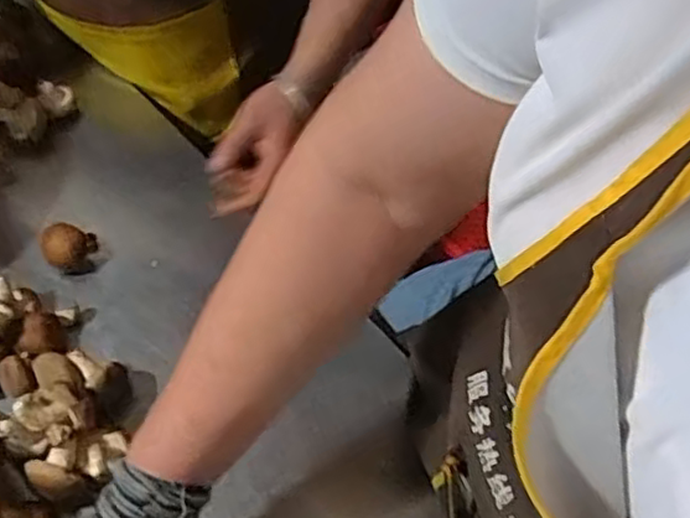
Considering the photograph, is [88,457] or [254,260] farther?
[88,457]

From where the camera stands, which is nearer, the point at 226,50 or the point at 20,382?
the point at 20,382

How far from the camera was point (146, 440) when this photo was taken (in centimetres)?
42.1

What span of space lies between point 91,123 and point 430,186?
0.51m

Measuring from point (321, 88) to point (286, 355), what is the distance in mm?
303

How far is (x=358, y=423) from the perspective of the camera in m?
0.62

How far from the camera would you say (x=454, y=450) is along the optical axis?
18.99 inches

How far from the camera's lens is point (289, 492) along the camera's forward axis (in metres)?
0.58

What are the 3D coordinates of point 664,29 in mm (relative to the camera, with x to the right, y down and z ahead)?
(91, -66, 217)

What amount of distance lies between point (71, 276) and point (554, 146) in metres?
0.50

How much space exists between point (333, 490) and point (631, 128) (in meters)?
0.44

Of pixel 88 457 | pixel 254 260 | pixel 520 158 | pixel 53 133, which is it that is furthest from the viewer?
pixel 53 133

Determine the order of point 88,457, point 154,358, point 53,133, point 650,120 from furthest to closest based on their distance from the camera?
point 53,133, point 154,358, point 88,457, point 650,120

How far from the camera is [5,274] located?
61.3 cm

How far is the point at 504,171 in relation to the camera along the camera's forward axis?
0.29 metres

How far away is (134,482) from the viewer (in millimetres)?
425

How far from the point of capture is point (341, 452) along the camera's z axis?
0.61 meters

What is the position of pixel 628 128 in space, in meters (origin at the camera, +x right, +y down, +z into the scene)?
(0.087, -0.040, 0.233)

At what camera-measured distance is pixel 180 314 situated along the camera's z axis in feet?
2.16

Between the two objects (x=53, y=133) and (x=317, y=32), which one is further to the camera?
(x=53, y=133)

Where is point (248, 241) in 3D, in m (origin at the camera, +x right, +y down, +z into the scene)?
(-0.054, -0.010, 0.412)

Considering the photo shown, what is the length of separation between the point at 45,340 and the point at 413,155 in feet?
1.21
